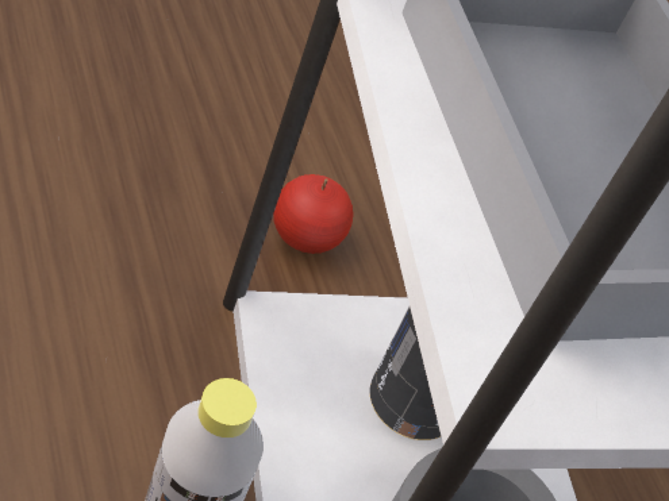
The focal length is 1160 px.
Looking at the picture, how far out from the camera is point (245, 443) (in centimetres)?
64.8

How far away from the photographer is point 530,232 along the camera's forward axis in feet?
1.639

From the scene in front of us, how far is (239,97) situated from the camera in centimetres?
100.2

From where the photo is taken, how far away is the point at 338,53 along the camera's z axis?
1.079 m

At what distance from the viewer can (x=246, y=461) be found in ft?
2.141

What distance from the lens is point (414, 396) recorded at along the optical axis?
762mm

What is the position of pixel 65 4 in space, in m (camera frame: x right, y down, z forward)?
(-0.234, -0.215, 1.020)

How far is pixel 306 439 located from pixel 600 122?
301 mm

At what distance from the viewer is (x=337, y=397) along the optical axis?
80.4cm

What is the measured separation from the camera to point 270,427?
2.541 feet

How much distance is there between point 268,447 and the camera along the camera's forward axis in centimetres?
76.4

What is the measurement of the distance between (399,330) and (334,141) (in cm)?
28.1

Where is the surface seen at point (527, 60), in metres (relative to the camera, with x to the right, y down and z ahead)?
(0.105, -0.103, 0.626)

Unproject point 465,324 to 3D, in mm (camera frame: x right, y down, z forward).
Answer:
(56, 32, 493)
